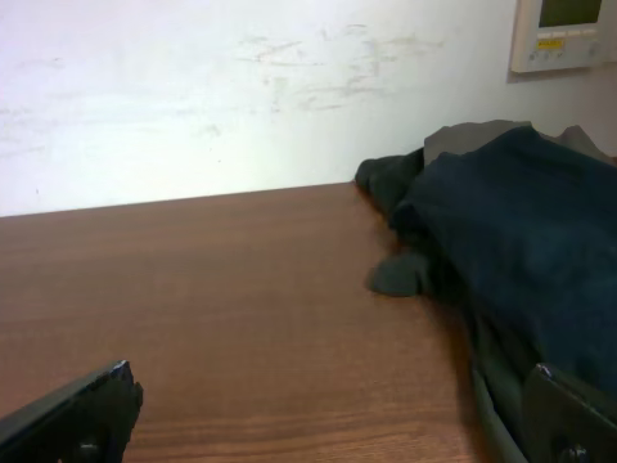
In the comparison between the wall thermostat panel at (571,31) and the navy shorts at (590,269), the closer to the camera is the navy shorts.
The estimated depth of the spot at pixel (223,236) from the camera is 20.6 inches.
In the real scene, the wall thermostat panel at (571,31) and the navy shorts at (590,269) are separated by 16.9 inches, point to point.
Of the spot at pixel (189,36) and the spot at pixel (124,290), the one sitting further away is the spot at pixel (189,36).
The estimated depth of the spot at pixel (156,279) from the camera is 17.7 inches.
